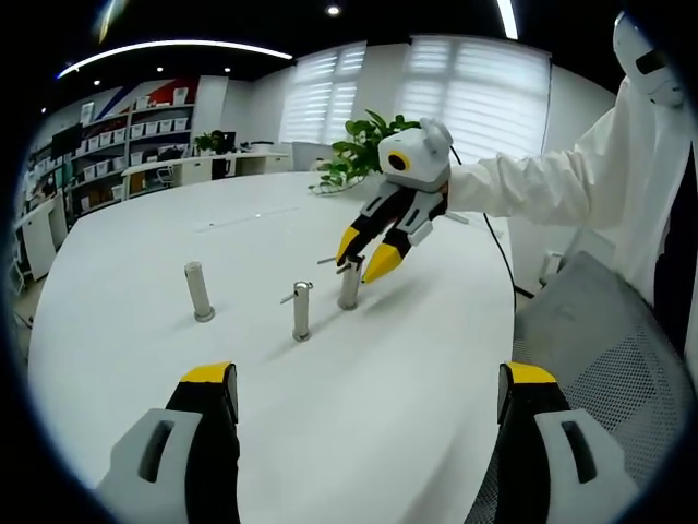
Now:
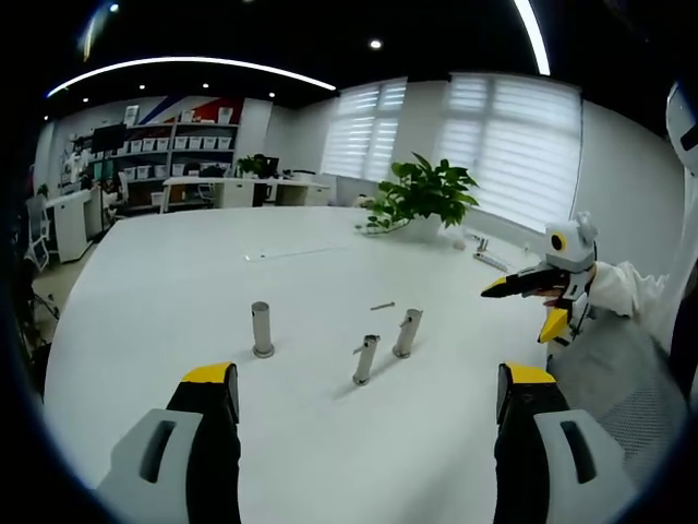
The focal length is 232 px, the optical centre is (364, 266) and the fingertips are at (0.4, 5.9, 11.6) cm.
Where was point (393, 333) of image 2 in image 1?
[338, 285]
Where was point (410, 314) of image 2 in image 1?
[350, 260]
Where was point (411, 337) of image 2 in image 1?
[355, 287]
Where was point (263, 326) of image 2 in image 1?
[198, 288]
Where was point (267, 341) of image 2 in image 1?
[206, 303]
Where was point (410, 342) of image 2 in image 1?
[355, 292]
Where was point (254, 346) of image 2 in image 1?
[195, 311]
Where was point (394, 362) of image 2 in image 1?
[338, 315]
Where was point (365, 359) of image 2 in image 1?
[301, 311]
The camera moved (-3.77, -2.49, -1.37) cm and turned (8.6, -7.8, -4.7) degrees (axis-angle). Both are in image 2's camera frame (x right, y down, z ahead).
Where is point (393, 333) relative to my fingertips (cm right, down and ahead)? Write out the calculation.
Same point in image 1: (338, 285)
Lens distortion: small
Corrected for the turn = (338, 285) rotated by (-8.6, 7.8, 4.7) degrees = (367, 320)
Parallax in x = 367 − 393 = -26 px
Pixels from centre = 367 − 364 = 3 px
Depth = (focal length × move right − pixels from centre × move ahead) / parallax = (232 × (-3.77) − 3 × (-1.37)) / (-26) = (-874.64 − (-4.11)) / (-26) = -870.53 / (-26) = 33.5 cm
Right of the camera ≈ 4.3 cm
Down from the camera ≈ 10.0 cm
Offset = (right, down, depth) − fingertips = (4.3, 10.0, 33.5) − (0.4, 5.9, 11.6) = (3.9, 4.1, 21.9) cm
Is that point where the fingertips would close? no
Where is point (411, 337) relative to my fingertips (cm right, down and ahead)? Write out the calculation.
Same point in image 1: (355, 287)
Lens distortion: too large to triangulate
Depth ≈ 27.6 cm
Right of the camera ≈ 5.9 cm
Down from the camera ≈ 8.9 cm
Offset = (right, down, depth) − fingertips = (5.9, 8.9, 27.6) − (0.4, 5.9, 11.6) = (5.5, 3.0, 16.0) cm
Is that point where the fingertips would close? no
